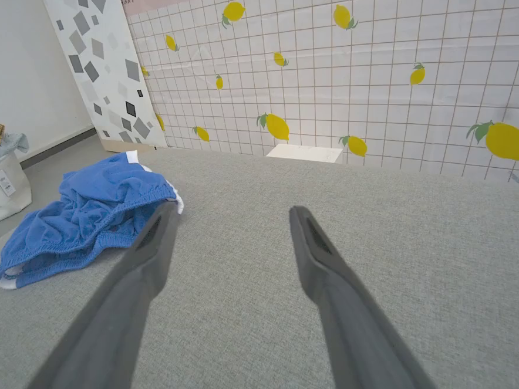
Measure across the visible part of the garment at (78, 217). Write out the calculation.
Real size: about 19.2 cm
Edge pixels: (0, 254), (164, 179)
Apparent size = sqrt((164 - 0)^2 + (254 - 179)^2) = 180 px
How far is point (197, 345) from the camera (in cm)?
20.8
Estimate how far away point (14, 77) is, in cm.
161.8
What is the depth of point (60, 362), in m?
0.06
